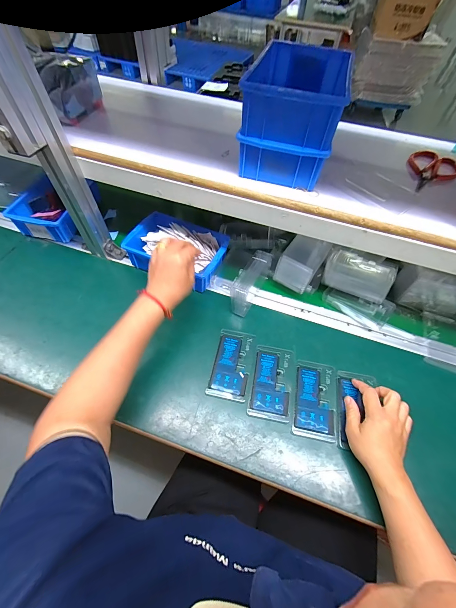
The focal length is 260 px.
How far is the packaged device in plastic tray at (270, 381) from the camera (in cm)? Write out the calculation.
Endpoints: (279, 350), (268, 419)
Actual span ≈ 12.6 cm
Apparent span = √((279 - 268)² + (419 - 350)²) = 70 px
Depth = focal length · actual span / apparent span = 260 · 12.6 / 70 = 46.8 cm
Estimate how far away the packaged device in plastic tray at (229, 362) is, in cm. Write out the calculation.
Endpoints: (239, 333), (223, 398)
Actual span ≈ 12.3 cm
Apparent span = √((239 - 223)² + (398 - 333)²) = 67 px
Depth = focal length · actual span / apparent span = 260 · 12.3 / 67 = 47.7 cm
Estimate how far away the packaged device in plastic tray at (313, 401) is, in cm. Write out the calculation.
Endpoints: (319, 367), (314, 438)
Actual span ≈ 12.4 cm
Apparent span = √((319 - 314)² + (438 - 367)²) = 71 px
Depth = focal length · actual span / apparent span = 260 · 12.4 / 71 = 45.4 cm
